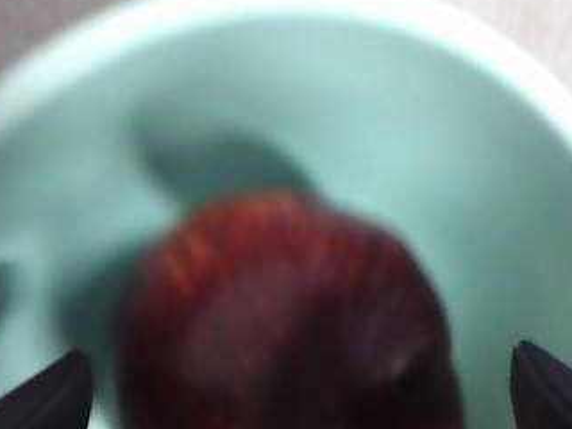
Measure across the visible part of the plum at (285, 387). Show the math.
Physical size ≈ 4.8 cm
Opposite edges: (119, 398), (454, 376)
Size in pixels = √((454 - 119)² + (398 - 376)²) = 336 px
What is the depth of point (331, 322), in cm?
10.6
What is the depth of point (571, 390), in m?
0.10
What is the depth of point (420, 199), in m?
0.17
